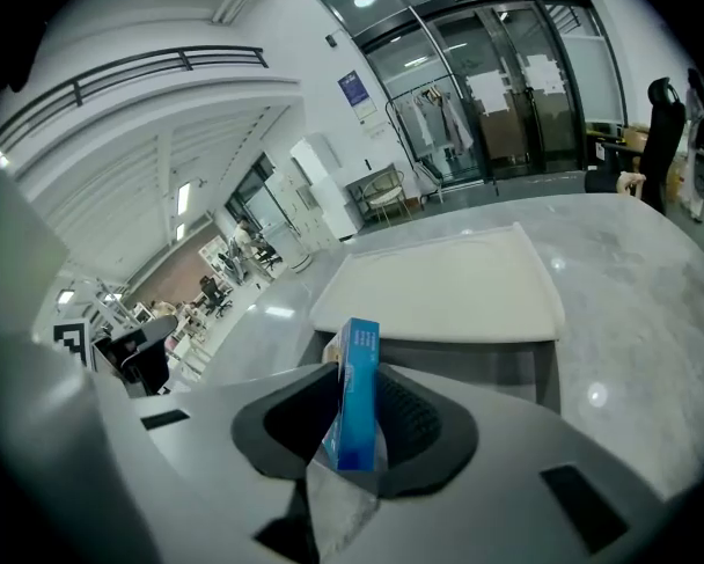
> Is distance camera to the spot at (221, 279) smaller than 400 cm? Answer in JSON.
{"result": false}
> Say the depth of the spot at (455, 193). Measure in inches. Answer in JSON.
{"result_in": 81}
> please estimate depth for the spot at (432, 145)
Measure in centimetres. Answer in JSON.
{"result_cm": 169}
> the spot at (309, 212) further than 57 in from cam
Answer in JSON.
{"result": true}
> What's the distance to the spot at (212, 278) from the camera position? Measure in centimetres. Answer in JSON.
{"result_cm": 402}
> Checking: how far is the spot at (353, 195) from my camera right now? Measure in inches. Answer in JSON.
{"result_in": 95}
